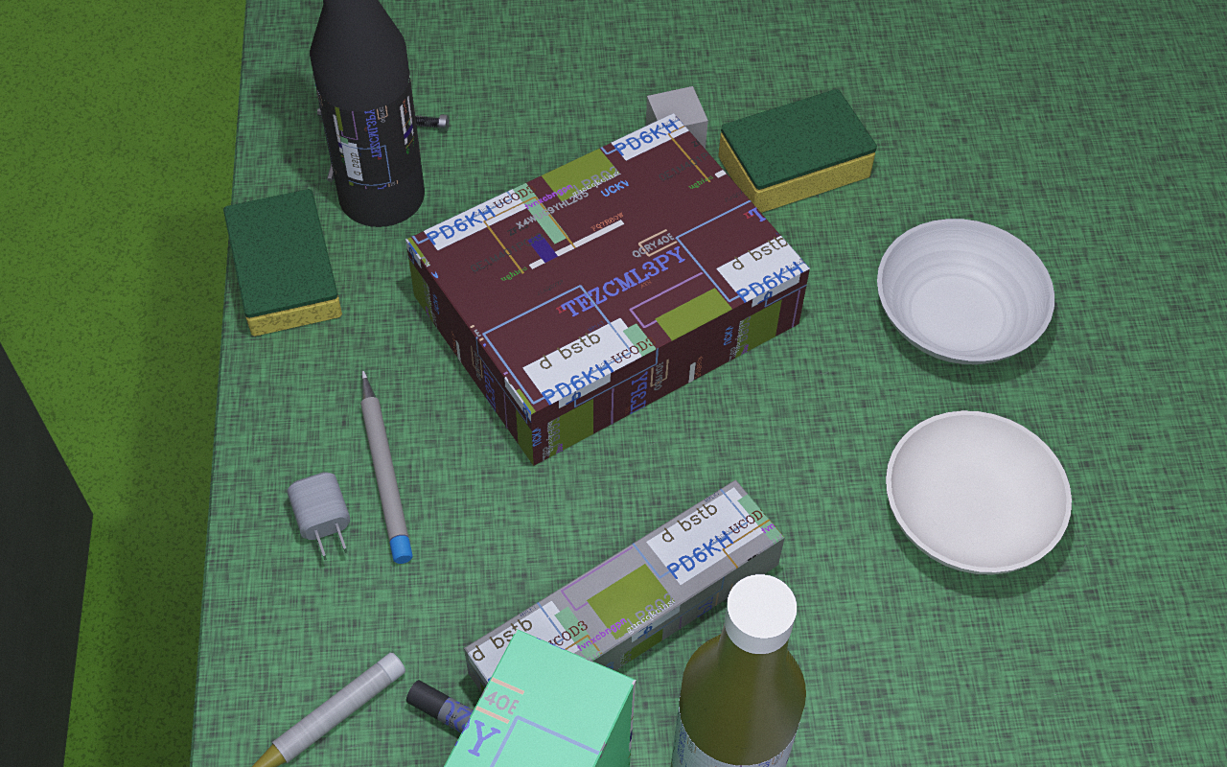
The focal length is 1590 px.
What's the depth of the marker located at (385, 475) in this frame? Roughly 971 millimeters.
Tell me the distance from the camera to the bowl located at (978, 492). Roughly 980 millimeters.
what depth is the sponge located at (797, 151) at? Roughly 1091 millimeters.
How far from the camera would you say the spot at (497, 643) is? Roughly 884 millimeters.
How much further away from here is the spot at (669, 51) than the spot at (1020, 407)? Roughly 168 millimeters.
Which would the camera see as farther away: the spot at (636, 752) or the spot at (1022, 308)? The spot at (1022, 308).
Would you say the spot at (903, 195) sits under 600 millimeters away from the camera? No.
